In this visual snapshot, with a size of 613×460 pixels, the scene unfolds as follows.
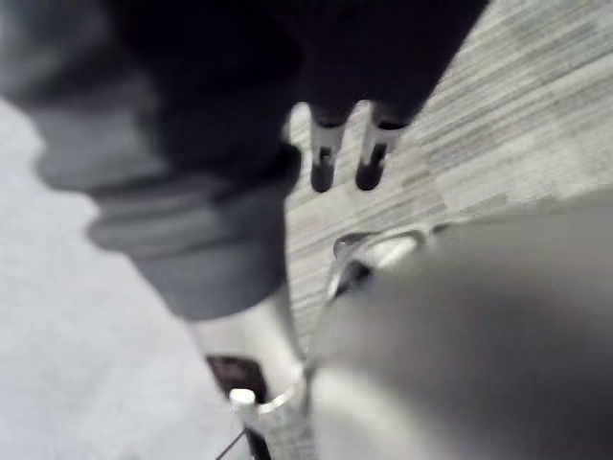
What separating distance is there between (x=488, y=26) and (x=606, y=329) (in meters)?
0.652

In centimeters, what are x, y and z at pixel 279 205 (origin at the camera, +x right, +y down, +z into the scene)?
(-0.5, -0.8, 6.8)

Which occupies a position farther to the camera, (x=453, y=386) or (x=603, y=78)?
(x=603, y=78)

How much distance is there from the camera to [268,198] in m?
0.064

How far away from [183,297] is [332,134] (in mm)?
116

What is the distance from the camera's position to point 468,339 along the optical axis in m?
0.080

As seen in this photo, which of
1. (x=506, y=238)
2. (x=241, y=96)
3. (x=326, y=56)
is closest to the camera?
(x=241, y=96)

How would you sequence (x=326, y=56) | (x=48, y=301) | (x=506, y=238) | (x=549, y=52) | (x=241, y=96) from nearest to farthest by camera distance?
1. (x=241, y=96)
2. (x=326, y=56)
3. (x=506, y=238)
4. (x=48, y=301)
5. (x=549, y=52)

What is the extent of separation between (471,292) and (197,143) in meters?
0.090

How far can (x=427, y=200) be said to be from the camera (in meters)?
0.532

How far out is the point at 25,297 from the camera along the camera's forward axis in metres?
0.384

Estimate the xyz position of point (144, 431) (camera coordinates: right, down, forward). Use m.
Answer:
(-0.244, 0.304, 0.449)

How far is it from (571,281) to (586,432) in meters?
0.043

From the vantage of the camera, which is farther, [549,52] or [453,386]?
[549,52]

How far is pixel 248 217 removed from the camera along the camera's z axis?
0.205ft

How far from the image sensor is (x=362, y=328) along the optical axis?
0.103 m

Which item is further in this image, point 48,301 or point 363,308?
point 48,301

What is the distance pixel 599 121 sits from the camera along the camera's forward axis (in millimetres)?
450

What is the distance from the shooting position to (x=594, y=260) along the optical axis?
8.3cm

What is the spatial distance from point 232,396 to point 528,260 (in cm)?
10.0

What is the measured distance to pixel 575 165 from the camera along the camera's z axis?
46.0cm

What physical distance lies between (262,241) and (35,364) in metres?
0.472

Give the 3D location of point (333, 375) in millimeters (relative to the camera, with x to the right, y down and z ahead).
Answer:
(12, 46, 96)
